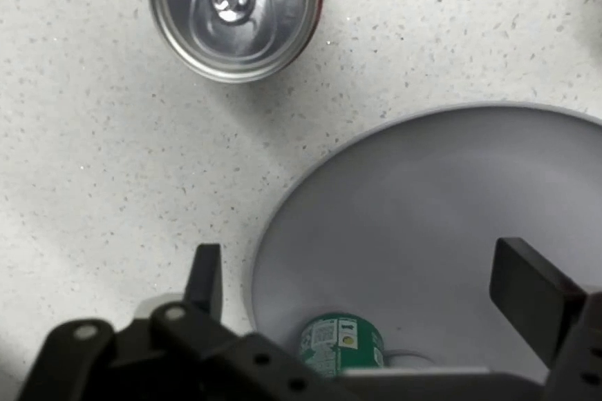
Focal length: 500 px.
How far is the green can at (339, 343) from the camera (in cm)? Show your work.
Physical size: about 5.5 cm
Opposite edges: (299, 350), (381, 336)
Apparent size = sqrt((381 - 299)^2 + (350 - 336)^2) = 83 px
Distance = focal length * physical size / apparent size = 500 * 5.5 / 83 = 33.1 cm
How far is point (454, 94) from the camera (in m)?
0.266
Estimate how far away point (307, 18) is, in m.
0.159
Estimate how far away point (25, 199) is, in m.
0.329
